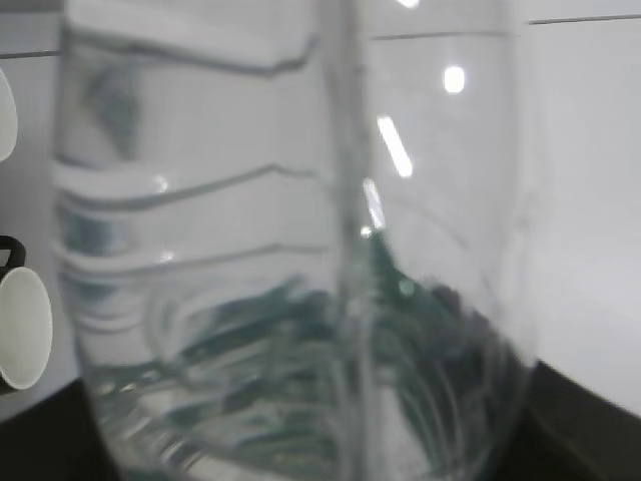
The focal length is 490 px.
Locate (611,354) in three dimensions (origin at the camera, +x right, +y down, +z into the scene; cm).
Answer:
(24.5, 11.2, 42.0)

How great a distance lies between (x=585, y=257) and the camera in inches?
16.94

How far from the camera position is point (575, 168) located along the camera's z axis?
439mm

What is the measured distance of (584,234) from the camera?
43.3 centimetres

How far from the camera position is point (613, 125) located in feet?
1.457

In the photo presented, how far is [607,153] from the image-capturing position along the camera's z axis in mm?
441

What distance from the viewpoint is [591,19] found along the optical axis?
456mm

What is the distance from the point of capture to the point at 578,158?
0.440 metres

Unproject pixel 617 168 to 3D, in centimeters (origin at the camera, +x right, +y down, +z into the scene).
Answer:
(26.1, -4.7, 44.0)

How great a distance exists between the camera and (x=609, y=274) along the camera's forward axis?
1.405 feet

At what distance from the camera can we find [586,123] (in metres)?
0.444

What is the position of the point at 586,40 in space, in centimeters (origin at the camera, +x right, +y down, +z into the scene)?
(24.1, -16.6, 45.4)
